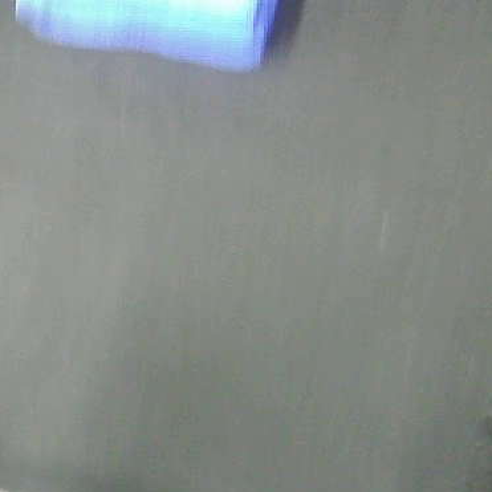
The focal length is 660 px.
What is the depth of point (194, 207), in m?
0.434
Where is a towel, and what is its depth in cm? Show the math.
Position in the image: (146, 27)
Edge pixels: (36, 35), (289, 35)
Size in pixels = 289 - 36 = 253 px
Actual size ≈ 18.3 cm
Depth = focal length * actual size / size in pixels = 660 * 18.3 / 253 = 47.7 cm
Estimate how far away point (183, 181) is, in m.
0.439
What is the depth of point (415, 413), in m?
0.386
